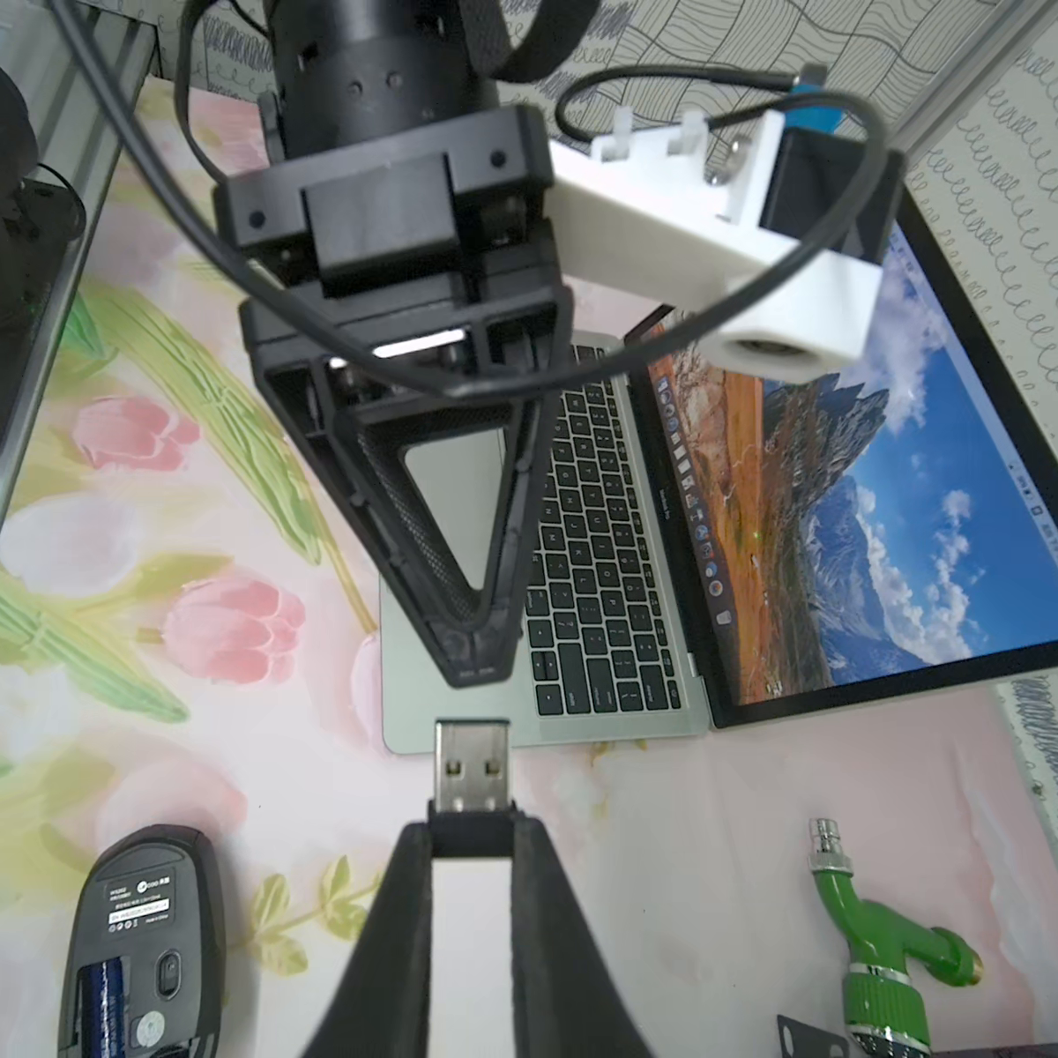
(1) what is distance of the laptop to the camera
[1] 315 mm [2] 41 mm [3] 82 mm [4] 160 mm
Solution: 1
(2) Set the gripper width for the receiver: how wide is it?
[1] 12 mm [2] 26 mm
Solution: 1
(3) What's the z-distance of the receiver from the camera?
[1] 95 mm [2] 199 mm
Solution: 1
(4) what is distance between the laptop at pixel x=909, y=530 and the receiver at pixel x=474, y=766
[1] 1495 mm [2] 151 mm [3] 324 mm [4] 695 mm
Solution: 3
